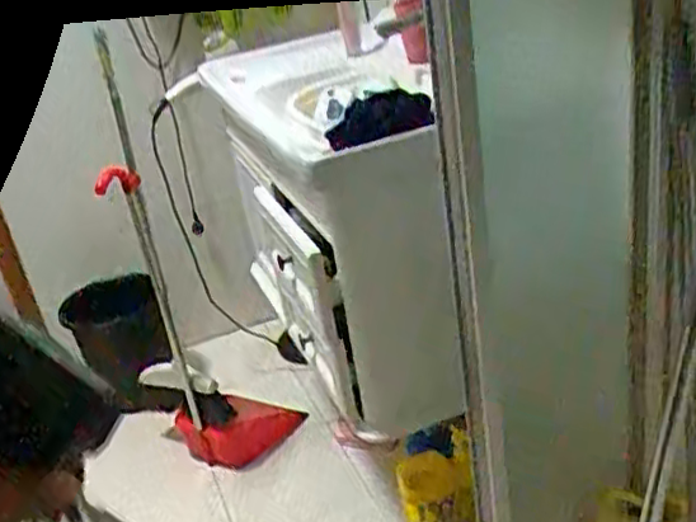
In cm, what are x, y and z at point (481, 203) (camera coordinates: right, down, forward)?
(17.3, -7.4, 102.2)

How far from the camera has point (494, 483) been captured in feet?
4.613

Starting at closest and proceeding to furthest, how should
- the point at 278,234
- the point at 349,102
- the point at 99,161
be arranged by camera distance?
the point at 349,102 < the point at 278,234 < the point at 99,161

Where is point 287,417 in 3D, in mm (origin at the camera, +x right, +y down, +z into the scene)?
(-160, 414, 2102)

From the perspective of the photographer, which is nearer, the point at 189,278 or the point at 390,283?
the point at 390,283

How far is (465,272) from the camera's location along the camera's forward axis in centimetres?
113.2

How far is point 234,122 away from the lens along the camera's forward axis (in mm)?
1628

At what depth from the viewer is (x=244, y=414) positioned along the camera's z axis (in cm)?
207.6

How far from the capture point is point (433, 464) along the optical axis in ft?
4.898

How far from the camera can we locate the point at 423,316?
1.268 meters

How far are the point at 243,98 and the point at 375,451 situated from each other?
0.787m

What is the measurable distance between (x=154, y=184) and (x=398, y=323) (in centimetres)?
102.0

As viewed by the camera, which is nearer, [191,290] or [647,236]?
[647,236]

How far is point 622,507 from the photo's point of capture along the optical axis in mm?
1390

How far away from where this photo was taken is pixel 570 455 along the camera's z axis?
1413mm

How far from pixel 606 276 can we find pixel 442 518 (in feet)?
2.158

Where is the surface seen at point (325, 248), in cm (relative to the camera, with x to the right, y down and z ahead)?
(-3.4, -1.9, 121.8)

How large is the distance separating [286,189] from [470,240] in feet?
1.269

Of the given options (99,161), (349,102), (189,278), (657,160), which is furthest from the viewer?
(189,278)

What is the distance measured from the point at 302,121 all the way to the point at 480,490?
0.739 meters

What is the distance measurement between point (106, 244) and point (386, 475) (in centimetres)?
73.5

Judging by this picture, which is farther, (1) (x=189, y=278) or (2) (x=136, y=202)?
(1) (x=189, y=278)

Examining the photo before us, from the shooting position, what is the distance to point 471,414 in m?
1.374
